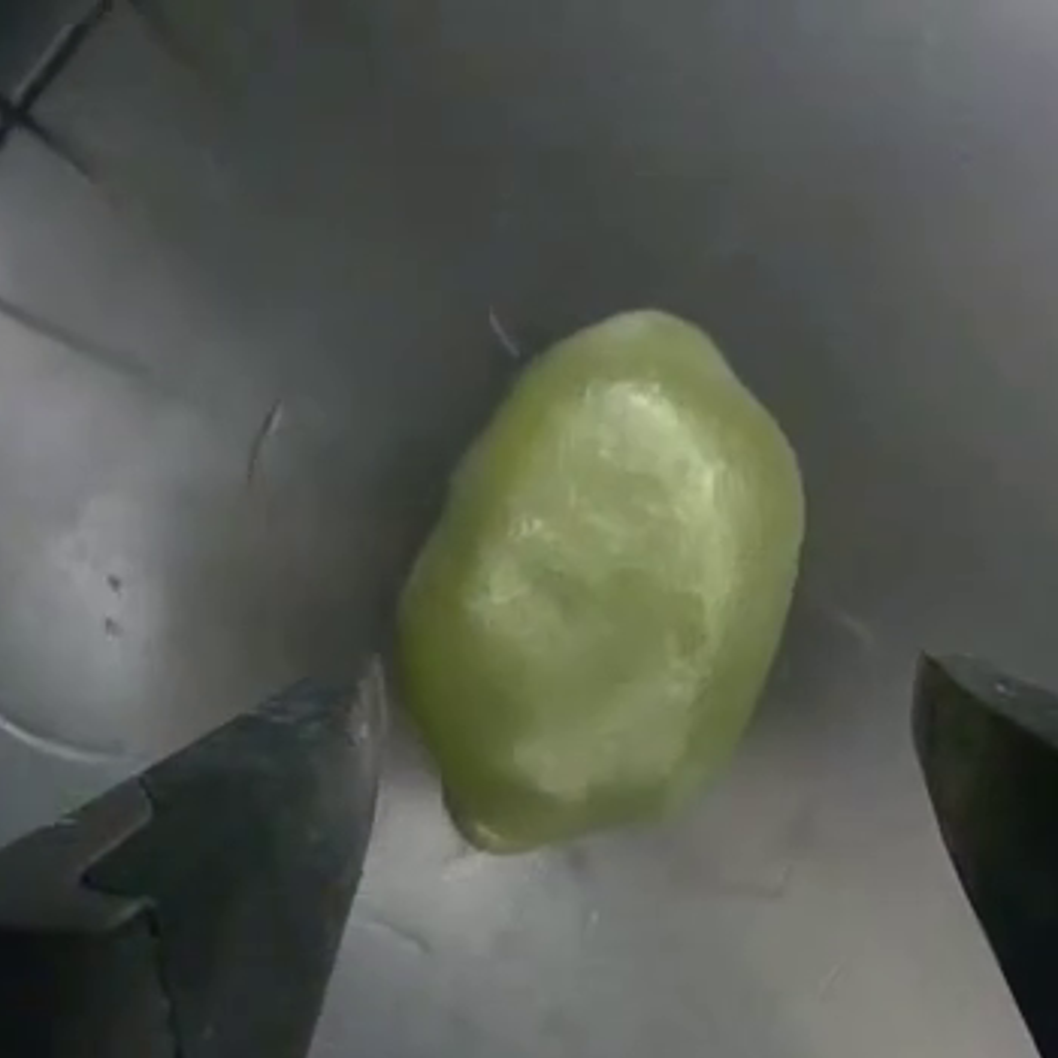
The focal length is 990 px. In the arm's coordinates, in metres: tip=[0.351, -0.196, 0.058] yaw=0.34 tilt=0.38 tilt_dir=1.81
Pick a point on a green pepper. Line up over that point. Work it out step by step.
Green pepper: pixel (603, 572)
Where the gripper would land: (657, 681)
Gap right in the picture ≈ -0.007 m
Gap up in the picture ≈ 0.014 m
Picture right, in the arm's axes = (cos(yaw), sin(yaw)) = (cos(0.34), sin(0.34)) = (0.943, 0.333)
Picture up, in the arm's axes = (-sin(yaw), cos(yaw)) = (-0.333, 0.943)
Move = gap right × picture right + gap up × picture up = -0.007 × (0.943, 0.333) + 0.014 × (-0.333, 0.943) = (-0.011, 0.011) m
New position = tip + move = (0.351, -0.196) + (-0.011, 0.011) = (0.340, -0.185) m
Distance to move = √((-0.011)² + 0.011²) = 0.016 m
Lined up to begin with (within 0.02 m)? 0.016 < 0.02, so yes
